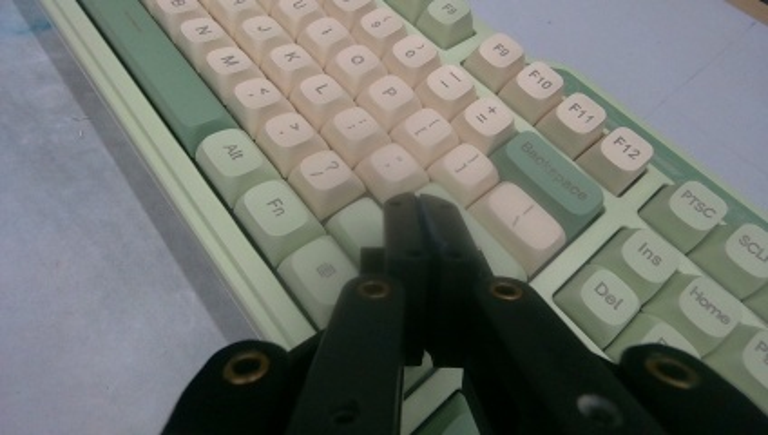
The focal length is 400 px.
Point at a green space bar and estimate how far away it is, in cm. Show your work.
Pixel: (196, 115)
Edges: (136, 79), (176, 50)
Span in pixels = sqrt((176 - 136)**2 + (79 - 50)**2) = 49 px
True span ~ 1.6 cm
Distance = focal length * true span / span in pixels = 400 * 1.6 / 49 = 13.1 cm
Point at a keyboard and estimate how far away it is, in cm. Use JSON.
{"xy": [303, 107], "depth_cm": 13.3}
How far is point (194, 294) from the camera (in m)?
0.123
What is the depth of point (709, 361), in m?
0.106
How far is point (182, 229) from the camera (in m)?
0.133
